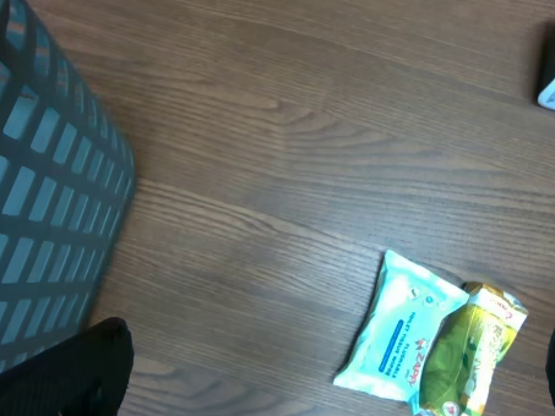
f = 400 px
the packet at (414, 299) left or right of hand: Right
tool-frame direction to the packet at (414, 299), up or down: Down
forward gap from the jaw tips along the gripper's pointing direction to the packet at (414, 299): 224 millimetres
